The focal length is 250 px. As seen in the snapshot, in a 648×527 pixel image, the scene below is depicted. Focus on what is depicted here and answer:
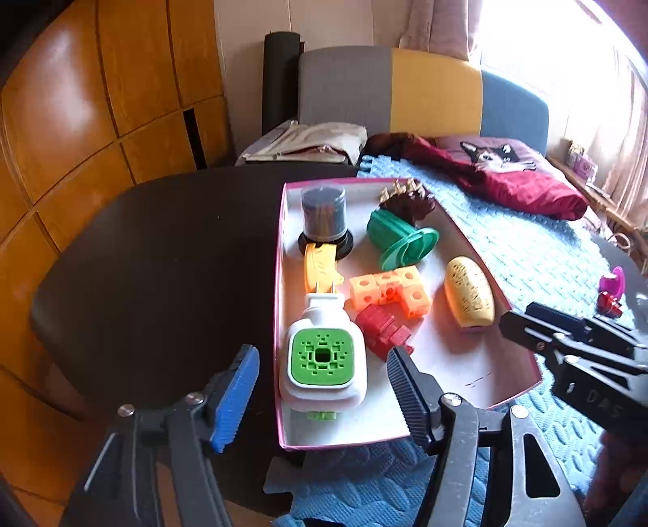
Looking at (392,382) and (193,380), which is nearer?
(392,382)

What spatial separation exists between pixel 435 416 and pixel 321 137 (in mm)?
705

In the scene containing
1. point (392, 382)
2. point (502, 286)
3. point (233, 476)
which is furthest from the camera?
point (502, 286)

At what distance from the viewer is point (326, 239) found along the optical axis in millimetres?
234

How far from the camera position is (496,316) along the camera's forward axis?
178mm

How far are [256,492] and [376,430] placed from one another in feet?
0.324

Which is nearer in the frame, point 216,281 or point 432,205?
point 432,205

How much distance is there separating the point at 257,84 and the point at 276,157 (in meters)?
0.883

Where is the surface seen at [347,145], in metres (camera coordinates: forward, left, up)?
(0.560, -0.066, 0.350)

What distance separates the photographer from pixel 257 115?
111.5 centimetres

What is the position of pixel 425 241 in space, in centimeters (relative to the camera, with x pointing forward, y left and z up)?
(22.6, -10.1, 4.1)

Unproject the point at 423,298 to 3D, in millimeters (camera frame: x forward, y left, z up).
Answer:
(185, -80, -12)

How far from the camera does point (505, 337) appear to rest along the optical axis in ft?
0.416

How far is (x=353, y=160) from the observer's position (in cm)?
56.0

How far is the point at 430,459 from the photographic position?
12.4 cm

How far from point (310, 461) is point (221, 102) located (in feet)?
4.943

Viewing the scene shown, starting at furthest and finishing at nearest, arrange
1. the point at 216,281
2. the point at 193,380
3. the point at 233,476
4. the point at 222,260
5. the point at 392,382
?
1. the point at 222,260
2. the point at 216,281
3. the point at 193,380
4. the point at 233,476
5. the point at 392,382

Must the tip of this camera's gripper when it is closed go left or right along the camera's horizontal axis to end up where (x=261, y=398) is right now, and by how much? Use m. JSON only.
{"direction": "left", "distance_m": 0.048}

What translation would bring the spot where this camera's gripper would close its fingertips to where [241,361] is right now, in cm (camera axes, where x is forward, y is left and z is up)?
(-2.8, 3.5, 0.0)

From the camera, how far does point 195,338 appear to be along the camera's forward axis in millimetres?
219

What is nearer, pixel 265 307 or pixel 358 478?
pixel 358 478

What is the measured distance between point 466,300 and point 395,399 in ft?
0.319

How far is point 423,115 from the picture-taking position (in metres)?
0.750

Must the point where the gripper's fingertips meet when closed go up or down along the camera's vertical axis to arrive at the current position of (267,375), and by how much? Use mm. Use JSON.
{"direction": "down", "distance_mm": 41}

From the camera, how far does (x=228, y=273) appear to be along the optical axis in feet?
0.909

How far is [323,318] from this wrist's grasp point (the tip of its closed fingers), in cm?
2.6

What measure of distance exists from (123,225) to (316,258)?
1.593 feet
